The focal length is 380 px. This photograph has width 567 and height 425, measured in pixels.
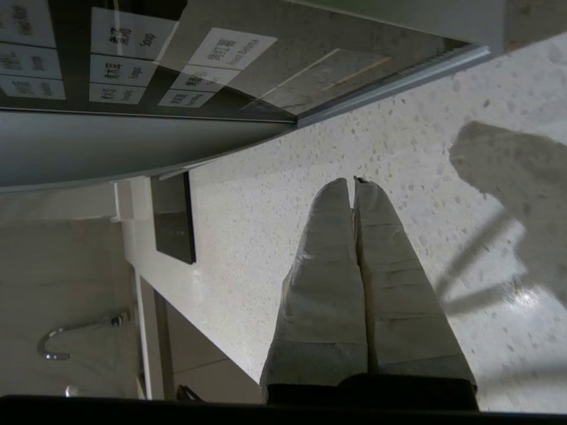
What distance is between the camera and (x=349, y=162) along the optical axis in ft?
0.64

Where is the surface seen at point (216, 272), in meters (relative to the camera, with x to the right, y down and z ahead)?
(-0.073, 0.066, 0.426)

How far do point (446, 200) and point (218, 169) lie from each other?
0.910 ft

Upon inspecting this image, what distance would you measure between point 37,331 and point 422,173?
1.23 meters

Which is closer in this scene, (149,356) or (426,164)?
(426,164)

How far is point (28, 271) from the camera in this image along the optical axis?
1.09 meters

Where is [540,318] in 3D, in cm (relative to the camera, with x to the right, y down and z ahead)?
(8.4, 3.5, 11.7)

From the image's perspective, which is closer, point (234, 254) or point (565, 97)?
point (565, 97)

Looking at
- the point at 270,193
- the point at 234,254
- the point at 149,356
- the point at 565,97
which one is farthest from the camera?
the point at 149,356

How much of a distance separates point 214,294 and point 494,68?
376 millimetres

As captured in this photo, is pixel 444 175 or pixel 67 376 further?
pixel 67 376

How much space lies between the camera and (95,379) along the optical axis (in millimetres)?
1132

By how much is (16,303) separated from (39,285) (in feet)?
0.21

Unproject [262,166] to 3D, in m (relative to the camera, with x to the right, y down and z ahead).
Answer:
(-0.016, -0.035, 0.293)

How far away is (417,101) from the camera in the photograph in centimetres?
15.4

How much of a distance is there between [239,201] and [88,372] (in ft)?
3.44

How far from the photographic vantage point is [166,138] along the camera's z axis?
0.501 feet

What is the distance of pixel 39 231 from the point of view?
44.00 inches

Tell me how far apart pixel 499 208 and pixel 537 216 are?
1.3 cm

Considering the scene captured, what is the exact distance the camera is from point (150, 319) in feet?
3.53

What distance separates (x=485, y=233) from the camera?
131 mm

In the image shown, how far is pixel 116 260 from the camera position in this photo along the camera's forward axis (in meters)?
1.20

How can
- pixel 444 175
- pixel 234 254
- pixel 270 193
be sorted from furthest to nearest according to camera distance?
pixel 234 254, pixel 270 193, pixel 444 175
